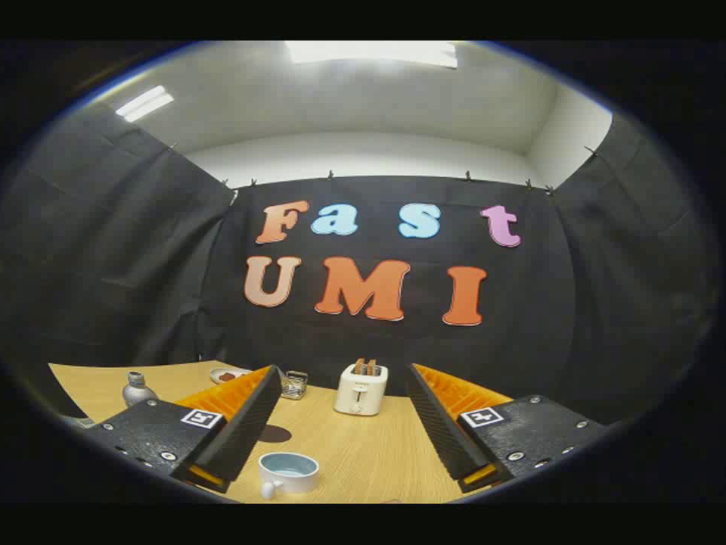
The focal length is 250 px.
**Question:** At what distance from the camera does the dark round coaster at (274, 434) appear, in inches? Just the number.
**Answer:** 16.7

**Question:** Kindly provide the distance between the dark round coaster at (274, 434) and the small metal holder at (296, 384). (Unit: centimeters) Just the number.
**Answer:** 28.9

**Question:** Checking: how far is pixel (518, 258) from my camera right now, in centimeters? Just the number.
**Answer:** 96.3

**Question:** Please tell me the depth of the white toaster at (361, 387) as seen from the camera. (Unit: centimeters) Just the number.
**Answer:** 59.1

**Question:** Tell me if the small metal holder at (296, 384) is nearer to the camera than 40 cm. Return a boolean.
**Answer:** false

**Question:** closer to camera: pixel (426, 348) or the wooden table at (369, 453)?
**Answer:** wooden table at (369, 453)

